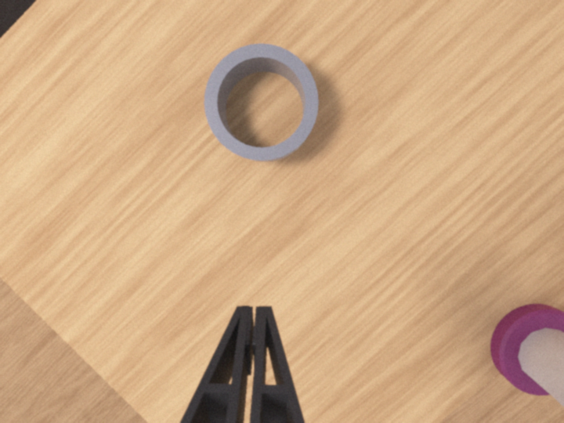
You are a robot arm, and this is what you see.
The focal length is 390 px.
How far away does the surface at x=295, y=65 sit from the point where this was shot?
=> 32.8 cm
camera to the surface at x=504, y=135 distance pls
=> 37.9 cm
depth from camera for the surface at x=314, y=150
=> 38.3 cm
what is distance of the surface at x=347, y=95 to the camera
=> 37.7 cm
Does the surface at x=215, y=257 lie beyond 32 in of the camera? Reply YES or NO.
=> NO
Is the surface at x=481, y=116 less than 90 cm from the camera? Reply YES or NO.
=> YES
